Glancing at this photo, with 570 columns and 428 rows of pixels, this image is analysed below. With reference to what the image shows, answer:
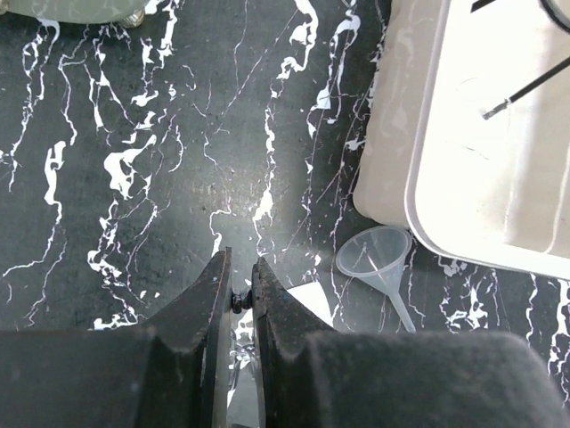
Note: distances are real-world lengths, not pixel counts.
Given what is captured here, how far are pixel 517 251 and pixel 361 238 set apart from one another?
146mm

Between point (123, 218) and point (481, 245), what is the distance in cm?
25.8

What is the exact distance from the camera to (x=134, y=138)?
0.312 meters

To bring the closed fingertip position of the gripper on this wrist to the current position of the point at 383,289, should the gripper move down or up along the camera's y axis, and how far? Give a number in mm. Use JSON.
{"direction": "down", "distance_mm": 45}

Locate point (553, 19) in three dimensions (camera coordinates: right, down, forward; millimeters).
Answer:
(167, -122, 256)

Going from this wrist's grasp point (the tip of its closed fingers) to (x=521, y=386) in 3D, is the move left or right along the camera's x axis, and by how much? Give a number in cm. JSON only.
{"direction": "right", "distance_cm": 3.6}

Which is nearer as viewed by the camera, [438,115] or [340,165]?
[438,115]

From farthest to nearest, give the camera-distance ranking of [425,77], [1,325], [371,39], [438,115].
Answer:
[371,39]
[1,325]
[425,77]
[438,115]

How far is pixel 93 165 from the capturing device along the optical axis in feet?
0.997

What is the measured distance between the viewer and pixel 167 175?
0.319 metres

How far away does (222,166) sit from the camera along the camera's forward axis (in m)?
0.330

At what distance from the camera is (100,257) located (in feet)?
1.001

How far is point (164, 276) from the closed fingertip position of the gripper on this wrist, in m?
0.193

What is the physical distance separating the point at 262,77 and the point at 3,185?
233 mm

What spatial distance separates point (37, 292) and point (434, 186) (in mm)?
301

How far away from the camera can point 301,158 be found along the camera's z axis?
1.137ft

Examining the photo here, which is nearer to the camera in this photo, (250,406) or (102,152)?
(102,152)

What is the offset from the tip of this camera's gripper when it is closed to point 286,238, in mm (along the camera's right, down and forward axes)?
(17, 2, 195)

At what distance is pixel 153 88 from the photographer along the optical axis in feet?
1.036

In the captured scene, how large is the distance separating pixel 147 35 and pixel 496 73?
32.8 cm

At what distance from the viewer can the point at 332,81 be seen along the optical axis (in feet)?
1.161

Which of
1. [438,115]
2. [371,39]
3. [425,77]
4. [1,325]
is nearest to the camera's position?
[438,115]

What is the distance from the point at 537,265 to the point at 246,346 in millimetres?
222

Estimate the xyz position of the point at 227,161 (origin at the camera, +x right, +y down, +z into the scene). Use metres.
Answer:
(-0.050, -0.045, 0.331)

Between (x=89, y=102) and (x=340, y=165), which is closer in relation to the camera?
(x=89, y=102)

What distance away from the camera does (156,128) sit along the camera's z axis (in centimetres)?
31.6

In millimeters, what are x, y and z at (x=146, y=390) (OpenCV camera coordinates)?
(-12, 15, 32)
